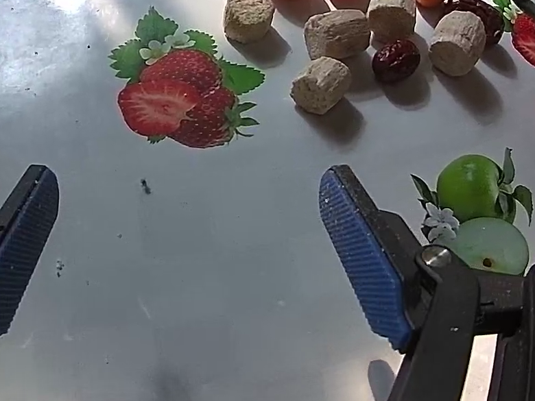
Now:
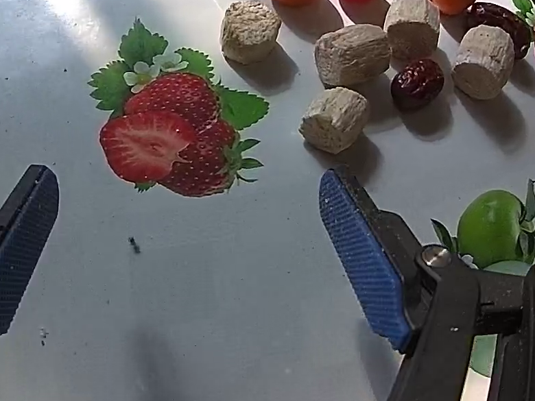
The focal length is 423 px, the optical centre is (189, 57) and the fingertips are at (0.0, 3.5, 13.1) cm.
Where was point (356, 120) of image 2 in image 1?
[339, 83]
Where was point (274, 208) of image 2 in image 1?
[268, 159]
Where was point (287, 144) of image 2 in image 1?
[280, 107]
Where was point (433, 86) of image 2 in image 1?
[409, 61]
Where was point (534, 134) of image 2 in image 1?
[510, 108]
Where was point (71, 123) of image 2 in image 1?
[93, 89]
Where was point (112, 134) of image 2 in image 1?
[129, 97]
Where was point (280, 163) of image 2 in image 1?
[274, 123]
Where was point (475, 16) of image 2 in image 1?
[451, 6]
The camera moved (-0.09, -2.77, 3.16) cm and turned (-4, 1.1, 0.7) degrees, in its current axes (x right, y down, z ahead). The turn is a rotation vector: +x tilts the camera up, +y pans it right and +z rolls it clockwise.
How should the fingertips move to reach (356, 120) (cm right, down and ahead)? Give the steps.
Match in image 1: (339, 83)
Lens distortion: significant, but it mostly cancels in the depth
With the camera's turn undone = (339, 83) rotated by (4, -1.1, -0.7) degrees = (330, 52)
Parallax in y = 52 − 120 = -68 px
Pixels from centre = 52 − 57 = -5 px
Depth = (focal length × move down − pixels from centre × move ahead) ÷ parallax = (423 × (-2.77) − (-5) × 3.16) ÷ (-68) = (-1171.71 − (-15.8)) ÷ (-68) = -1155.91 ÷ (-68) = 17.0 cm
Right of the camera ≈ 7.1 cm
Down from the camera ≈ 2.7 cm
From the fingertips = (right, down, depth) − fingertips = (7.1, 2.7, 17.0) − (0.0, 3.5, 13.1) = (7.1, -0.8, 3.9) cm
Between the fingers? no
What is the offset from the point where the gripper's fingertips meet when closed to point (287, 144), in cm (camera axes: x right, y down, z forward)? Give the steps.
Match in image 1: (280, 107)
Lens distortion: small
With the camera's turn undone = (280, 107) rotated by (4, -1.1, -0.7) degrees = (271, 76)
Parallax in y = 76 − 144 = -68 px
Pixels from centre = 76 − 57 = 19 px
Depth = (focal length × move down − pixels from centre × move ahead) ÷ parallax = (423 × (-2.77) − 19 × 3.16) ÷ (-68) = (-1171.71 − 60.04) ÷ (-68) = -1231.75 ÷ (-68) = 18.1 cm
Right of the camera ≈ 4.3 cm
Down from the camera ≈ 3.9 cm
From the fingertips = (right, down, depth) − fingertips = (4.3, 3.9, 18.1) − (0.0, 3.5, 13.1) = (4.3, 0.4, 5.0) cm
Between the fingers? no
